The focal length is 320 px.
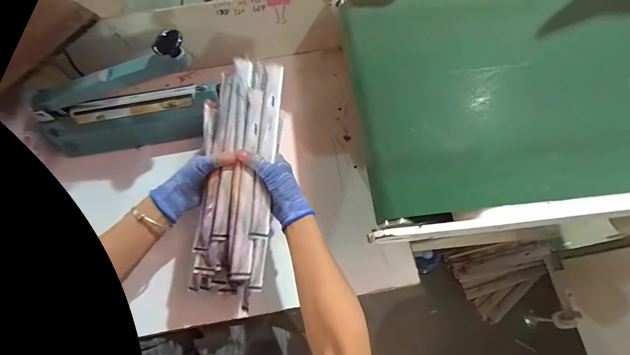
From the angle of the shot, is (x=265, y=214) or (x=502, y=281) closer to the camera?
(x=265, y=214)

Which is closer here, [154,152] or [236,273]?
[236,273]

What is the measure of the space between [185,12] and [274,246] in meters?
0.513

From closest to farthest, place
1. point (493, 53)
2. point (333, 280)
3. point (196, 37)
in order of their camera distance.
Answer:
point (333, 280) < point (493, 53) < point (196, 37)

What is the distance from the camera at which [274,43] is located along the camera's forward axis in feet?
2.163

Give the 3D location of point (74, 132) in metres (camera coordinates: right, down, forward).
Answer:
(-0.433, -0.080, 0.571)

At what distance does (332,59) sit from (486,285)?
0.783m

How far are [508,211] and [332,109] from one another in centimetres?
36.1

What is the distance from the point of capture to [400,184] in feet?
1.392

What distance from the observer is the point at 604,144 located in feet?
1.600

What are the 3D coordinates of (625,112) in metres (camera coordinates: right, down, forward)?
(0.458, -0.095, 0.466)

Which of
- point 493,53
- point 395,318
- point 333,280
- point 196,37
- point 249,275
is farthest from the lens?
point 395,318

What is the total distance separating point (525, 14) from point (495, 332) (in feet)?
2.713

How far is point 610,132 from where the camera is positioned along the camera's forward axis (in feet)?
1.576

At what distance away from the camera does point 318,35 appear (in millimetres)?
655

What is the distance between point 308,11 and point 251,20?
0.359ft

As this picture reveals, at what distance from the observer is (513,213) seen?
39.5cm

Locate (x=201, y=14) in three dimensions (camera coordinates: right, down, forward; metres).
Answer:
(-0.206, -0.297, 0.577)

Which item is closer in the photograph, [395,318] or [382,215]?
[382,215]

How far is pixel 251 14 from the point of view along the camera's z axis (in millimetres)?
588

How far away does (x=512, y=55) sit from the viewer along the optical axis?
51.9 cm

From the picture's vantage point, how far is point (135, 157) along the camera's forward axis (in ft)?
2.096

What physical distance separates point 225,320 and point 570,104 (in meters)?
0.631
